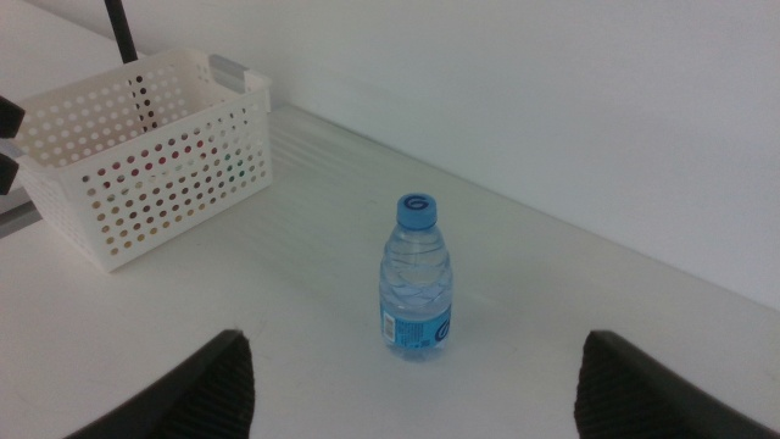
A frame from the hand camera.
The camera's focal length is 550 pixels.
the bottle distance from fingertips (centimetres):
34
